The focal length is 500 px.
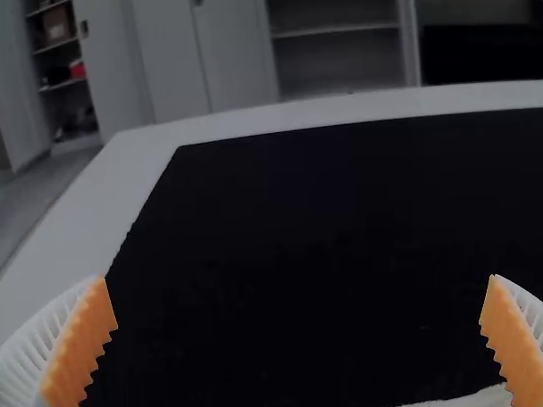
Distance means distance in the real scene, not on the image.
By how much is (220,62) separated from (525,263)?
3224mm

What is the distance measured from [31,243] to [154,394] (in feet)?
1.317

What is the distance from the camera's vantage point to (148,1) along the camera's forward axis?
319.7cm

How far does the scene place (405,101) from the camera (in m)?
0.971

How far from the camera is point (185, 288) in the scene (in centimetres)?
48.5

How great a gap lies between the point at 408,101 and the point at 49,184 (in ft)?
9.524

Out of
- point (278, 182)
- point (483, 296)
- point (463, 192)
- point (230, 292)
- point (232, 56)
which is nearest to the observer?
point (483, 296)

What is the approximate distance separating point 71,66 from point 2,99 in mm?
662

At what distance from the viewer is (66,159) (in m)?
3.640

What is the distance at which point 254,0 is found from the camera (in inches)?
124.53

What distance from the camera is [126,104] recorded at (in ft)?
11.143

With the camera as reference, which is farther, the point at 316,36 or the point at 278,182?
the point at 316,36

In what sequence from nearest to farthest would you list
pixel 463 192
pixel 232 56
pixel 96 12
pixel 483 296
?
pixel 483 296 < pixel 463 192 < pixel 96 12 < pixel 232 56

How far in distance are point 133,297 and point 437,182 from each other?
397 millimetres

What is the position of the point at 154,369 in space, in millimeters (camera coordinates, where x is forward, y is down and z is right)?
(383, 139, -101)

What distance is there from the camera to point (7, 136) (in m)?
3.293

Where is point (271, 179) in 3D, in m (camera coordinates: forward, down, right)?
(0.692, -0.033, 0.001)

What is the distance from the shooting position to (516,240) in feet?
1.499

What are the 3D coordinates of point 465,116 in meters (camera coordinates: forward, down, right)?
(0.822, -0.159, 0.349)

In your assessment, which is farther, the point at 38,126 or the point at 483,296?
the point at 38,126

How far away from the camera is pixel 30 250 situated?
62.3 centimetres

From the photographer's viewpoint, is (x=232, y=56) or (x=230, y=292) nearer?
(x=230, y=292)

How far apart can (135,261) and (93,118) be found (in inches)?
144.86
